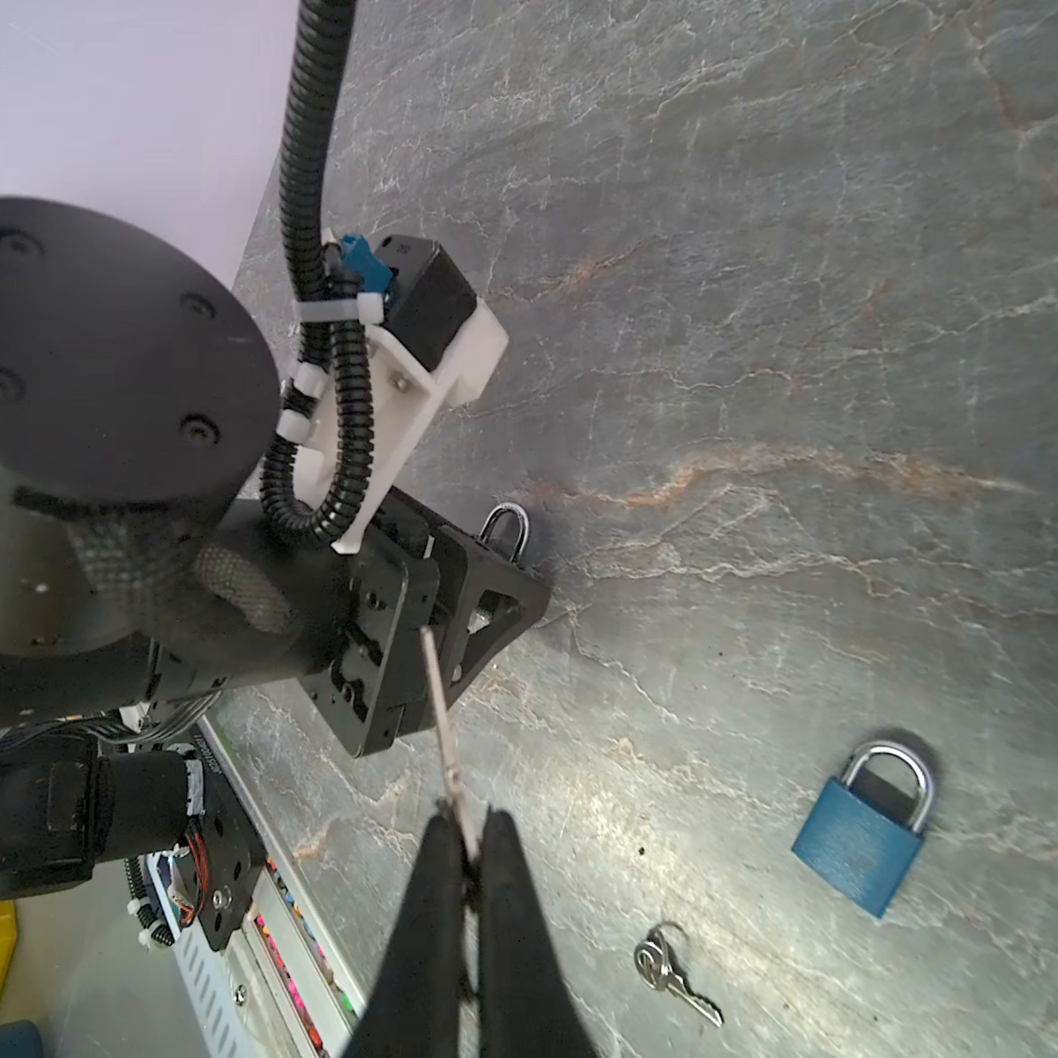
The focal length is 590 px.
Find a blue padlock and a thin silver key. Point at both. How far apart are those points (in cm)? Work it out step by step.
Blue padlock: at (857, 846), depth: about 16.7 cm
Thin silver key: at (658, 967), depth: about 20.5 cm
Difference in the image plane: about 7.4 cm
Depth difference = 20.5 - 16.7 = 3.8 cm
Distance = sqrt(difference in the image plane^2 + depth difference^2) = sqrt(7.4^2 + 3.8^2) = 8.3 cm
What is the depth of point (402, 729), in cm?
20.0
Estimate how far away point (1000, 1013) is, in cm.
15.0
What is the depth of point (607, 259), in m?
0.279
